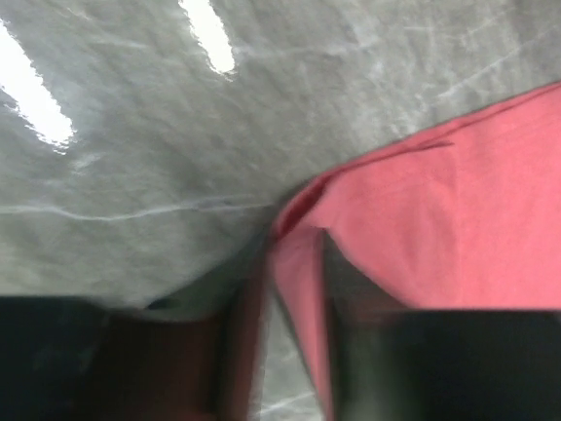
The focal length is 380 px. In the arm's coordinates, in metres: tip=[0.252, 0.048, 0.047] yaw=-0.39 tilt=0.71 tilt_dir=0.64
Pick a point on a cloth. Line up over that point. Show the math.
Cloth: pixel (491, 210)
Going straight down, the gripper lands at: (264, 204)
Gap right in the picture: about 0.143 m
Gap up in the picture: about -0.019 m
Picture right, in the arm's axes = (cos(yaw), sin(yaw)) = (cos(-0.39), sin(-0.39)) = (0.925, -0.380)
Picture up, in the arm's axes = (-sin(yaw), cos(yaw)) = (0.380, 0.925)
Move = gap right * picture right + gap up * picture up = 0.143 * (0.925, -0.380) + (-0.019) * (0.380, 0.925) = (0.125, -0.072) m
New position = tip + move = (0.252, 0.048) + (0.125, -0.072) = (0.377, -0.024) m
Distance to move = sqrt(0.125^2 + (-0.072)^2) = 0.144 m
Lined up already (within 0.02 m)? 0.144 >= 0.02, so no
